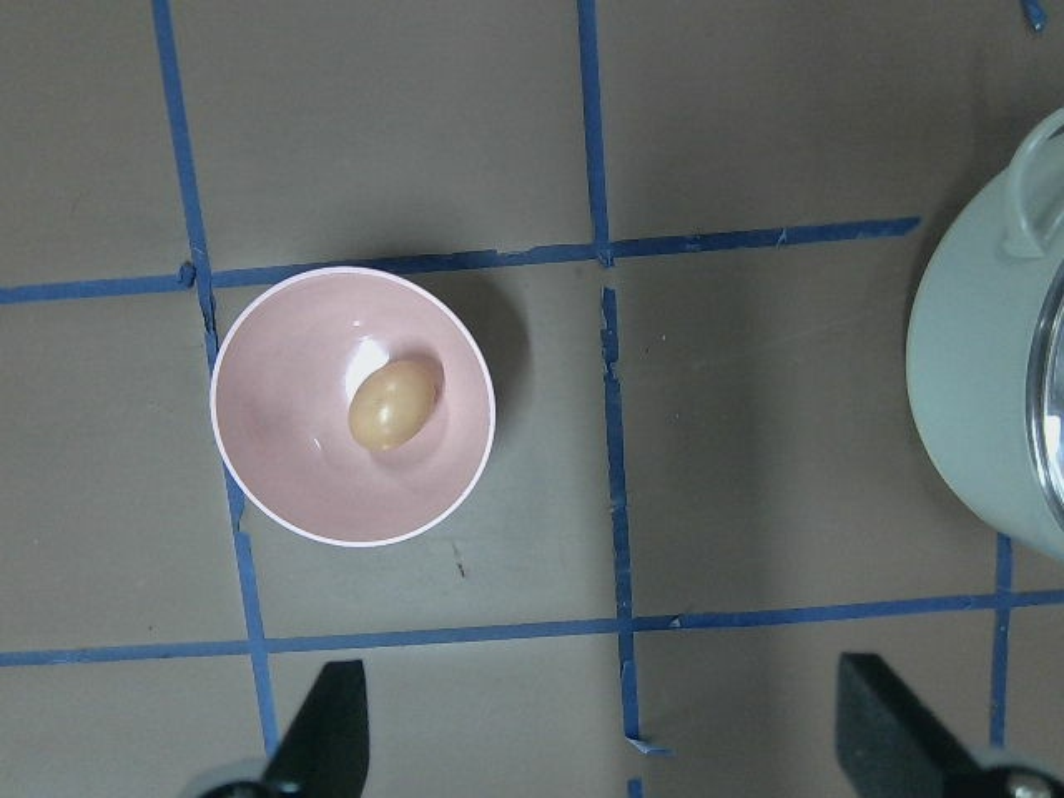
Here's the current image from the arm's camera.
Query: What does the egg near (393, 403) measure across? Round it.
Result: Maybe 6 cm.
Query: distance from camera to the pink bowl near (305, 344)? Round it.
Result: That's 44 cm.
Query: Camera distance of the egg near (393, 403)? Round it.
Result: I'd say 43 cm.
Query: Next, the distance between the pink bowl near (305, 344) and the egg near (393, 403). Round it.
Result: It comes to 6 cm.
